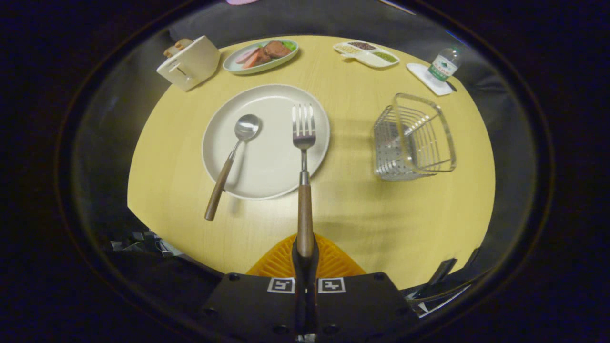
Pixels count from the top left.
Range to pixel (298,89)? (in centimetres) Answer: 22.1 cm.
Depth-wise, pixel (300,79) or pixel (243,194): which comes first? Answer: Pixel (243,194).
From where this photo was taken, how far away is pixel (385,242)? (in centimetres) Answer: 20.3 cm.
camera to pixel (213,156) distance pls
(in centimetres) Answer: 22.7 cm.
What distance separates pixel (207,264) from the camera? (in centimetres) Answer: 20.4 cm.
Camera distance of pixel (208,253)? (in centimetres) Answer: 21.0 cm.
